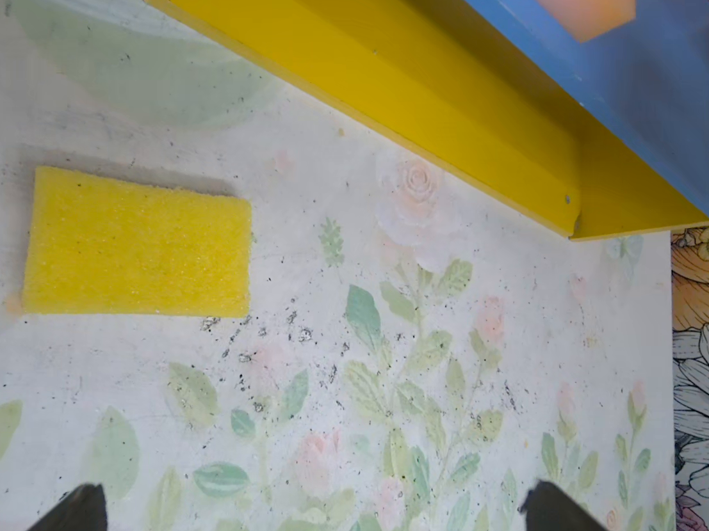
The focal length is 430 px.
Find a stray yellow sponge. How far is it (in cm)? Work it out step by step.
Position in the image: (135, 249)
Opposite edges: (135, 312), (139, 185)
Apparent size = √((139 - 135)² + (312 - 185)²) = 127 px
Physical size ≈ 6.5 cm
Distance = focal length × physical size / apparent size = 430 × 6.5 / 127 = 22.0 cm
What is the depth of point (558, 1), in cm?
23.5
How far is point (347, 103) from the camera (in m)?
0.332
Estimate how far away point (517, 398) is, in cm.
43.9
